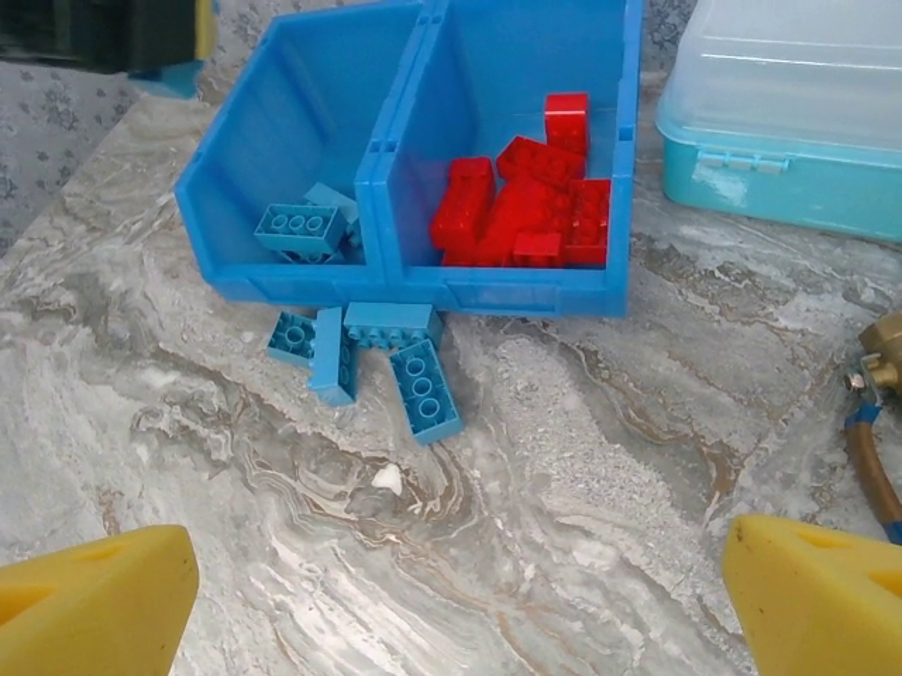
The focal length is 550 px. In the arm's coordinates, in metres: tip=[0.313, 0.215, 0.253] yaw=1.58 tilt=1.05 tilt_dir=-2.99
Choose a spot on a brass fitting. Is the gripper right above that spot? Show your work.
Brass fitting: at (881, 352)
Spot straight below the gripper: (571, 649)
Offset right in the image: about 0.187 m
Offset up in the image: about 0.133 m
Image right, in the arm's axes = (cos(yaw), sin(yaw)) = (cos(1.58), sin(1.58)) = (-0.009, 1.000)
Image up, in the arm's axes = (-sin(yaw), cos(yaw)) = (-1.000, -0.009)
Move = offset right * image right + offset up * image up = 0.187 * (-0.009, 1.000) + 0.133 * (-1.000, -0.009) = (-0.135, 0.186) m
New position = tip + move = (0.313, 0.215) + (-0.135, 0.186) = (0.178, 0.401) m
Length of the move = sqrt((-0.135)^2 + 0.186^2) = 0.230 m
Lined up (within 0.02 m)? 0.230 >= 0.02, so no
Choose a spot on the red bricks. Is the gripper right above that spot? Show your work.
Red bricks: at (522, 211)
Spot straight below the gripper: (571, 649)
Offset right in the image: about 0.004 m
Offset up in the image: about 0.267 m
Image right, in the arm's axes = (cos(yaw), sin(yaw)) = (cos(1.58), sin(1.58)) = (-0.009, 1.000)
Image up, in the arm's axes = (-sin(yaw), cos(yaw)) = (-1.000, -0.009)
Move = offset right * image right + offset up * image up = 0.004 * (-0.009, 1.000) + 0.267 * (-1.000, -0.009) = (-0.267, 0.002) m
New position = tip + move = (0.313, 0.215) + (-0.267, 0.002) = (0.046, 0.217) m
Length of the move = sqrt((-0.267)^2 + 0.002^2) = 0.267 m
Lined up (within 0.02 m)? 0.267 >= 0.02, so no
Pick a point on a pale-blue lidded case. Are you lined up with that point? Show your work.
Pale-blue lidded case: at (789, 127)
Spot straight below the gripper: (571, 649)
Offset right in the image: about 0.166 m
Offset up in the image: about 0.252 m
Image right, in the arm's axes = (cos(yaw), sin(yaw)) = (cos(1.58), sin(1.58)) = (-0.009, 1.000)
Image up, in the arm's axes = (-sin(yaw), cos(yaw)) = (-1.000, -0.009)
Move = offset right * image right + offset up * image up = 0.166 * (-0.009, 1.000) + 0.252 * (-1.000, -0.009) = (-0.253, 0.164) m
New position = tip + move = (0.313, 0.215) + (-0.253, 0.164) = (0.060, 0.379) m
Length of the move = sqrt((-0.253)^2 + 0.164^2) = 0.302 m
Lined up (within 0.02 m)? 0.302 >= 0.02, so no
